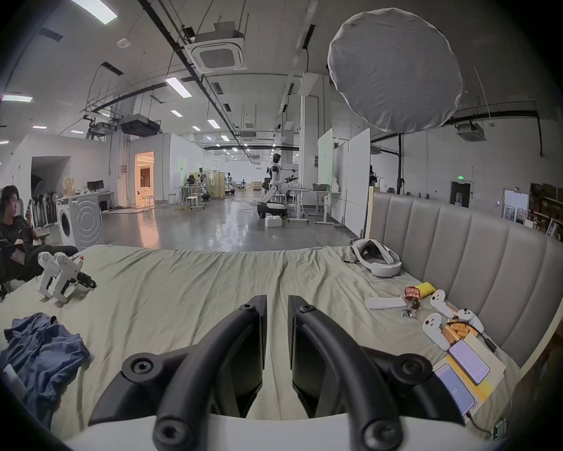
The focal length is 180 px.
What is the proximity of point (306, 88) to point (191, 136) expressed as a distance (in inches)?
206.33

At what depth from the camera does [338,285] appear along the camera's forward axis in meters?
0.63

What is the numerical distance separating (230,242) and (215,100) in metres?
5.74

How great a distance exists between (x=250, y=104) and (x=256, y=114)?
0.64m

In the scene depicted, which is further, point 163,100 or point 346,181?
point 163,100

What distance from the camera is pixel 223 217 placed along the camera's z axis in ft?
14.17

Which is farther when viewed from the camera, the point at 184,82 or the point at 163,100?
the point at 163,100

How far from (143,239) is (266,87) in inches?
243.05

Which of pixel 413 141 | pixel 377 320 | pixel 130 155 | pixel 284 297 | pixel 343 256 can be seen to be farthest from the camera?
pixel 413 141

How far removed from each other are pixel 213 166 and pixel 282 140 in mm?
3031

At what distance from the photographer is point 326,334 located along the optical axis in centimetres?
6.6

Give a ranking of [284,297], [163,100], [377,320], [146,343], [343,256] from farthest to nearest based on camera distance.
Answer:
1. [163,100]
2. [343,256]
3. [284,297]
4. [377,320]
5. [146,343]

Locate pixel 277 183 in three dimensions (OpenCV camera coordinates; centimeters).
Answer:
(-8.2, -95.5, 392.9)

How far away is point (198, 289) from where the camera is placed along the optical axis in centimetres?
56.2

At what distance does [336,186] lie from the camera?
3565 mm

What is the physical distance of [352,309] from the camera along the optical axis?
1.605 feet

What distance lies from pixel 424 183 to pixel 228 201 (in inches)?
296.40

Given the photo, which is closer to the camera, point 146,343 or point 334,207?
point 146,343

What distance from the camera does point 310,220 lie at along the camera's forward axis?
4135 mm

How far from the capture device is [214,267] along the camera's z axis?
740 millimetres

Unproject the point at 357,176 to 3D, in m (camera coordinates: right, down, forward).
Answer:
(1.299, -0.828, 2.773)

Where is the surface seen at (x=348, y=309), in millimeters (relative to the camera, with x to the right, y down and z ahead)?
(213, 264, 491)

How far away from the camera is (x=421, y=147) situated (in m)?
4.98
